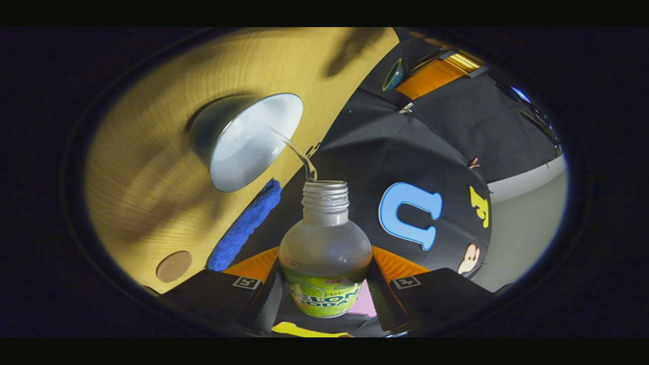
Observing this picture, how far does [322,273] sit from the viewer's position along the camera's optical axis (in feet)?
0.262

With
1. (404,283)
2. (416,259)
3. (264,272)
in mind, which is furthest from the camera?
(416,259)

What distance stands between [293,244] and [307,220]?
0.062 ft

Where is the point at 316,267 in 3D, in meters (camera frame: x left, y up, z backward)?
(0.005, -0.052, -0.080)

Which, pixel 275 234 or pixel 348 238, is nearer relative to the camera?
pixel 348 238

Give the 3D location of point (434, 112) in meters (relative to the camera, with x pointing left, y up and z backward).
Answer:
(-0.417, 0.325, -0.444)

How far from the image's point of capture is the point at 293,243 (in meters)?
0.090

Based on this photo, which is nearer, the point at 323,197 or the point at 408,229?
the point at 323,197

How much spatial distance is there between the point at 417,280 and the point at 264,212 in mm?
376

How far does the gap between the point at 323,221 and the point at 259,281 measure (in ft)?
0.182

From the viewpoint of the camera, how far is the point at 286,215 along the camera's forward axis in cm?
52.2

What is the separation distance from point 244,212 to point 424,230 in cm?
62.1

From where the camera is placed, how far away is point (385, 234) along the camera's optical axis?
20.13 inches

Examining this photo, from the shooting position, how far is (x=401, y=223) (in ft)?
1.726

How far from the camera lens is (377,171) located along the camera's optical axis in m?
0.564

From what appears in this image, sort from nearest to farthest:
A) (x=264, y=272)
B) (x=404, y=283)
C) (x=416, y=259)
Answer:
(x=404, y=283) → (x=264, y=272) → (x=416, y=259)

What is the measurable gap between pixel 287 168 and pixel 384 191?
1.150 ft

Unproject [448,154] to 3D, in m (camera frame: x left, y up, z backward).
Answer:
(-0.516, 0.154, -0.516)

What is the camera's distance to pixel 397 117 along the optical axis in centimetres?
49.8

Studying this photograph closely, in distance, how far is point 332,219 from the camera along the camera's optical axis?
0.090 meters

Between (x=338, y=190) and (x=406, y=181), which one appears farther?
(x=406, y=181)

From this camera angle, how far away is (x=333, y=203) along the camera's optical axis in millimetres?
88

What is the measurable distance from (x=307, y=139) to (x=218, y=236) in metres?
0.336
